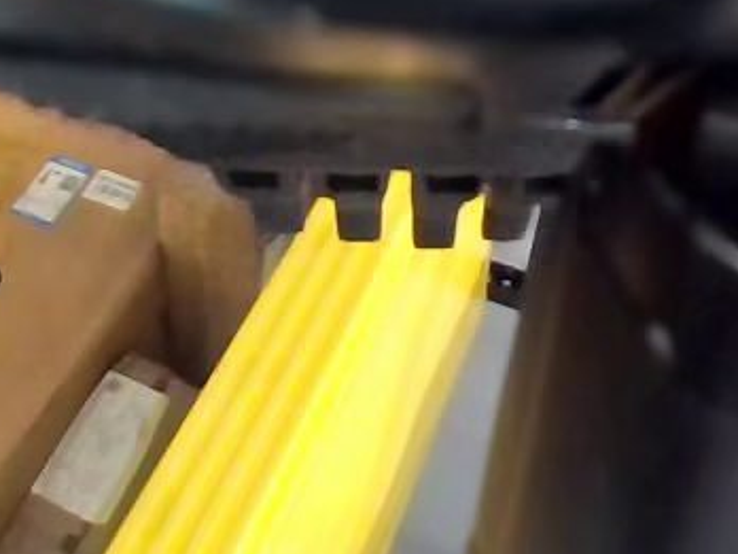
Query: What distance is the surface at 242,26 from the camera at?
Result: 5.0 cm, roughly.
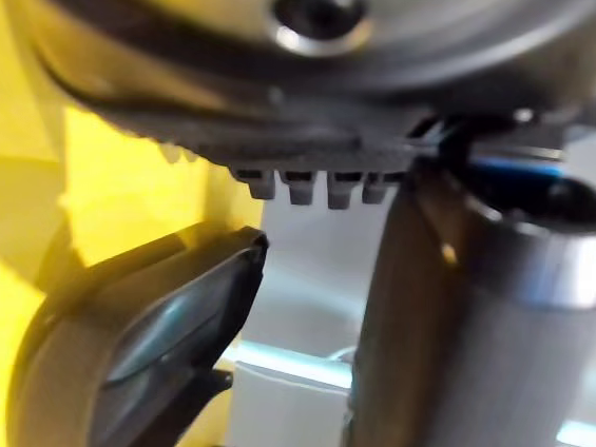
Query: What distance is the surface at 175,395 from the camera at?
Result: 10.0 cm, roughly.
